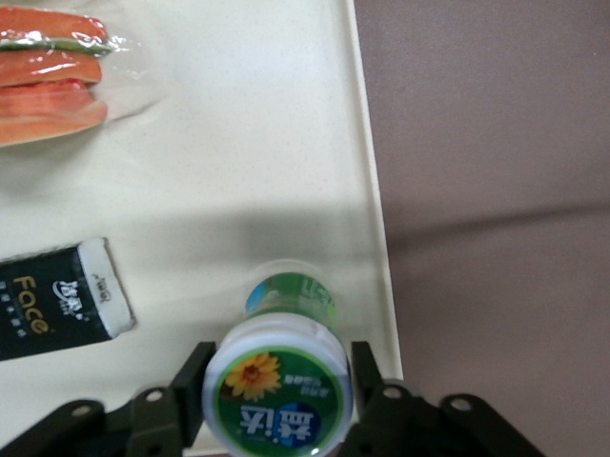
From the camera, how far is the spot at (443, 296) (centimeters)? approximately 20.7 cm
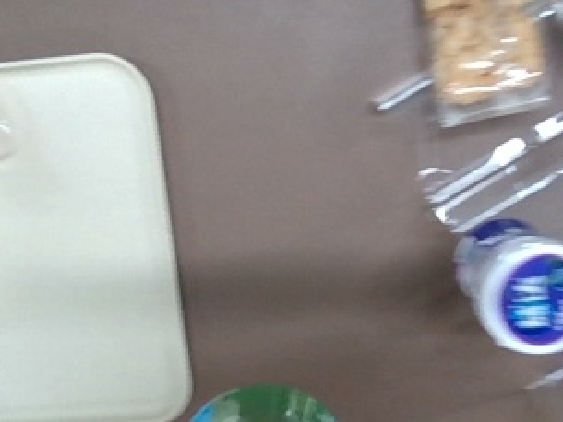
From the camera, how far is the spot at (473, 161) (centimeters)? approximately 49.0 cm
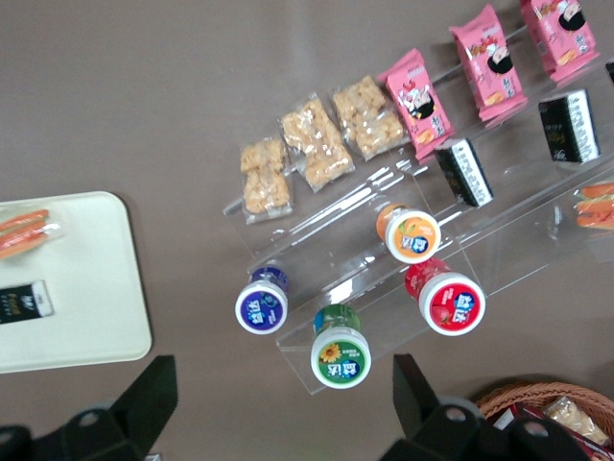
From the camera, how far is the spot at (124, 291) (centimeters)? approximately 56.9 cm
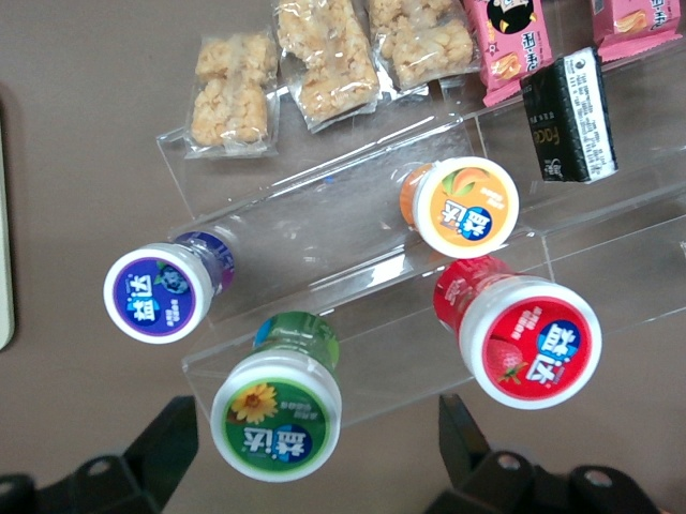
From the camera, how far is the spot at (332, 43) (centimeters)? approximately 32.5 cm
